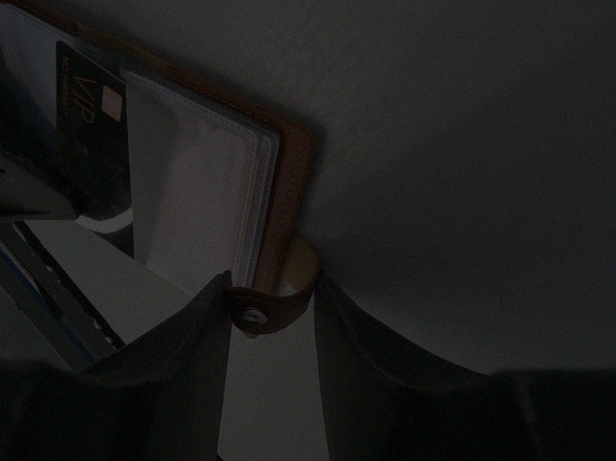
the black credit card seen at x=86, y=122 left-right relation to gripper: Left.
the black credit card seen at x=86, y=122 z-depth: 16.3 cm.
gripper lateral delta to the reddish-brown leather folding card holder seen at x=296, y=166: 0.7 cm to the right.
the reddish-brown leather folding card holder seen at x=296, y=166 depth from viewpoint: 12.8 cm.
